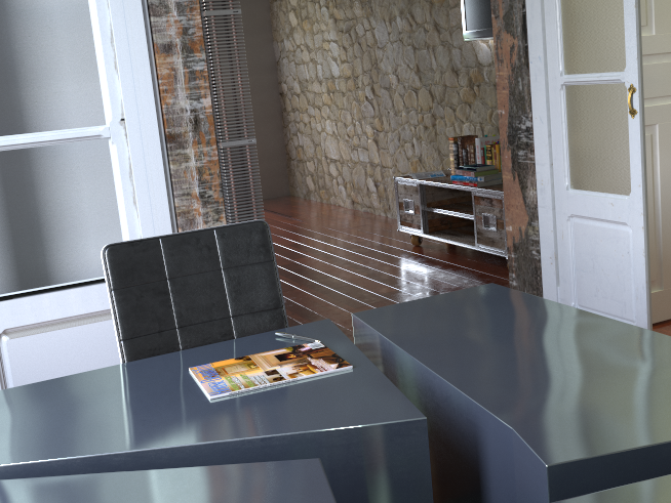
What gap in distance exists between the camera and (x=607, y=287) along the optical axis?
3478mm

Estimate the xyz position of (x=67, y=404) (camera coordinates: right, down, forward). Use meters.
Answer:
(-0.55, 0.31, 1.89)

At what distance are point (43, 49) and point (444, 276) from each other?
3127 millimetres

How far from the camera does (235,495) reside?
1392 mm

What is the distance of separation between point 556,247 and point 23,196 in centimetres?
207

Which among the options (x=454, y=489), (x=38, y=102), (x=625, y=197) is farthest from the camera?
(x=625, y=197)

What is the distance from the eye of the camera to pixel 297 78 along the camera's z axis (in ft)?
30.4

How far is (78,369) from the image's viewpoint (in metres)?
2.79

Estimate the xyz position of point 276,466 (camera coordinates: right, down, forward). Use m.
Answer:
(-0.09, 0.35, 1.48)

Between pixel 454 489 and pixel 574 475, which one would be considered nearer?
pixel 574 475

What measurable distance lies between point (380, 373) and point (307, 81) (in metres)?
7.47

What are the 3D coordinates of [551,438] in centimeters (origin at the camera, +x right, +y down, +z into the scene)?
(35, 30, 147)

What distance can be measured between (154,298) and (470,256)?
397 cm

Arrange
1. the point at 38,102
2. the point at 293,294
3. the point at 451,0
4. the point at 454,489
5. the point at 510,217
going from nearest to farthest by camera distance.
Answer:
1. the point at 454,489
2. the point at 38,102
3. the point at 510,217
4. the point at 293,294
5. the point at 451,0

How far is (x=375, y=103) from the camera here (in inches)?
306

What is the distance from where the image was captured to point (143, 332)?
2.23 meters

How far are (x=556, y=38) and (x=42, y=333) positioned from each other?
2165 millimetres

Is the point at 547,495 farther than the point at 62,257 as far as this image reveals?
No

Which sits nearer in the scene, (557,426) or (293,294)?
(557,426)

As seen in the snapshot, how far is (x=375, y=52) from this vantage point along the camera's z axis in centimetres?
762

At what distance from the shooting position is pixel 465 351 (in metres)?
1.95

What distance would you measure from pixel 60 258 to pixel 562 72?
6.54ft

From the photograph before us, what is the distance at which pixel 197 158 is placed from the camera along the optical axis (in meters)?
2.83
